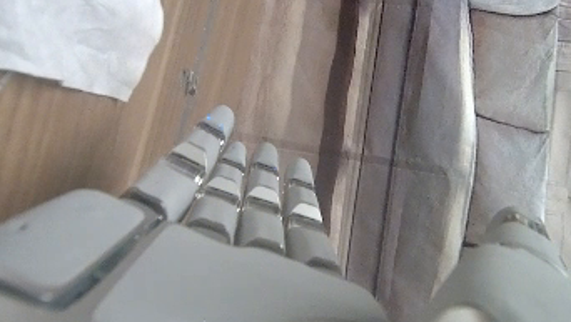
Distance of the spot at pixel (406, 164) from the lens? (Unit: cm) Approximately 57.2 centimetres
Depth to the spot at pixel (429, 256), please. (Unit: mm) Approximately 566 millimetres
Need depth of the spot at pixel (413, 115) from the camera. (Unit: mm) Approximately 570 millimetres
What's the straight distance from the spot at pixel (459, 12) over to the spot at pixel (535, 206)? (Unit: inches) Approximately 12.2 inches
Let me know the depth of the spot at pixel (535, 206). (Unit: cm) Approximately 58.4 centimetres
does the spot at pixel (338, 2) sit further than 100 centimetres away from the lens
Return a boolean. False
